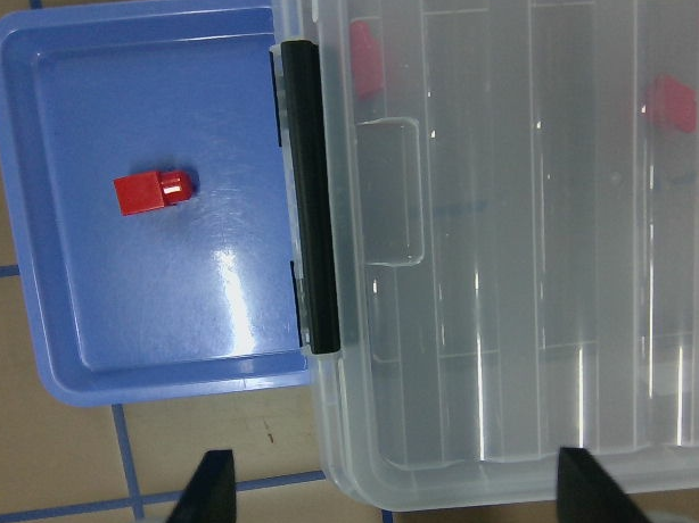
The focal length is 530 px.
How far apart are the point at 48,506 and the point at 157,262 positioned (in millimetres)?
265

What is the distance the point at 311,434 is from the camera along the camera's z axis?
50.4cm

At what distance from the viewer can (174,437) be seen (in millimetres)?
502

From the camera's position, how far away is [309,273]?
0.309 m

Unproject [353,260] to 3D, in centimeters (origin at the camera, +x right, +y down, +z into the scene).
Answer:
(0.2, 0.0, 31.2)

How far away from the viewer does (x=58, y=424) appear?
498mm

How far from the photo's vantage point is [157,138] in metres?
0.464

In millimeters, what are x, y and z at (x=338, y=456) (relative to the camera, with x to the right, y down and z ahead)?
(-7, 122, 328)

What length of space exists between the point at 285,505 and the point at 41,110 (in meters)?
0.424

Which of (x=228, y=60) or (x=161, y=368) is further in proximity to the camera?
(x=161, y=368)

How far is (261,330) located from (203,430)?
11.3 centimetres

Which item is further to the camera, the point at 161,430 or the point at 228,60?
the point at 161,430

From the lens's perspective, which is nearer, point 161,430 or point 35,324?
point 35,324

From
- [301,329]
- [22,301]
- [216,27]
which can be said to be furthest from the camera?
[22,301]

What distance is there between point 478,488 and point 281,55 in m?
0.288

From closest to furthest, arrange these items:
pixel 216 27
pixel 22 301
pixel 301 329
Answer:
pixel 301 329 < pixel 216 27 < pixel 22 301

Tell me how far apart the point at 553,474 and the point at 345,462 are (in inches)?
5.27

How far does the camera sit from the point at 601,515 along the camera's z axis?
0.384 feet

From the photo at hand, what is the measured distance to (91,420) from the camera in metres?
0.498

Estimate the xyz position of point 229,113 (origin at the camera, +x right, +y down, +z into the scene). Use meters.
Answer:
(-0.105, -0.130, 0.462)

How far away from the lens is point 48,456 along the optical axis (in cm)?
50.3

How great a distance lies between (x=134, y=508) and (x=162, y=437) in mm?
79

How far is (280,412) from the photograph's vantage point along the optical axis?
0.501 metres
